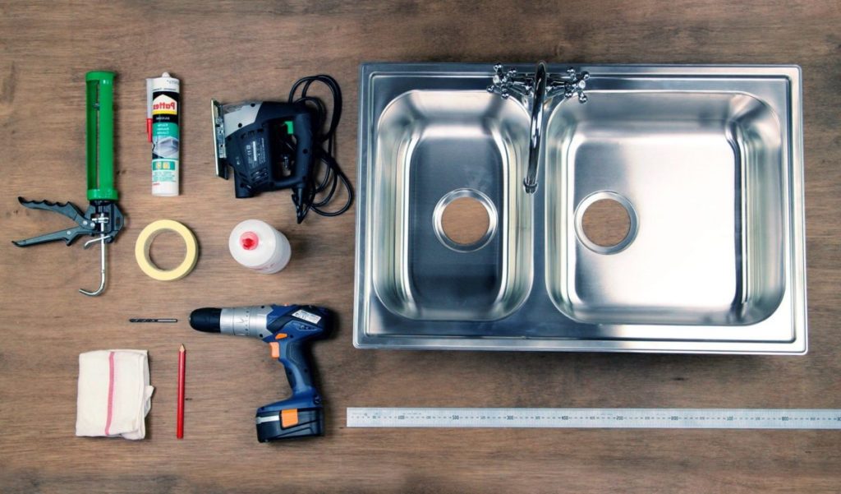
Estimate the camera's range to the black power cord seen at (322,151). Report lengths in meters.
1.349 m, roughly.

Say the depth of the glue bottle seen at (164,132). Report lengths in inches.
Maybe 53.4 in.

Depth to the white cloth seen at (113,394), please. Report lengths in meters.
Roughly 1.342 m from the viewpoint.

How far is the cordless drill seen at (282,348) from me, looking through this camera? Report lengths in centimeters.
About 129.2 cm.

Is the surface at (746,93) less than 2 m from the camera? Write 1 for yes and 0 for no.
1

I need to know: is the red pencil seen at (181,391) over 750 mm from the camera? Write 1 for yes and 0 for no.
1

